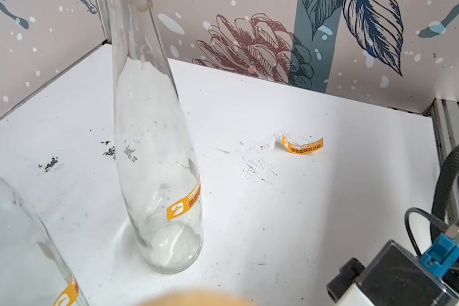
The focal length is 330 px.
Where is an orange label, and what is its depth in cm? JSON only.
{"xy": [191, 200], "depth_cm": 32.2}
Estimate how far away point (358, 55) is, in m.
0.667
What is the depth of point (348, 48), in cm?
66.5
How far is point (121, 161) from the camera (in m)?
0.289
